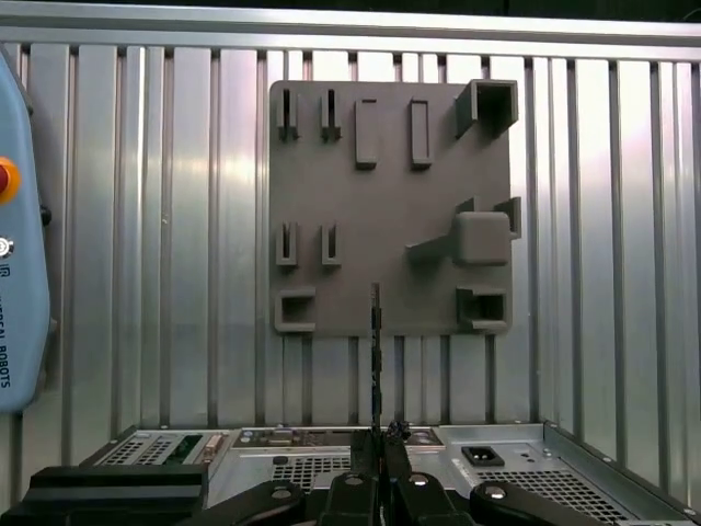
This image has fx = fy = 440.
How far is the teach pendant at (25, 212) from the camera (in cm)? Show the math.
Real span ≈ 22.9 cm
Edges: (25, 102), (25, 407)
Span in pixels = 407 - 102 = 305 px
Depth = focal length × real span / span in pixels = 440 × 22.9 / 305 = 33.0 cm
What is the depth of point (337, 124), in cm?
34.5
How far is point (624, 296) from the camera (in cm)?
38.4
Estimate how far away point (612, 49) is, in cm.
39.3
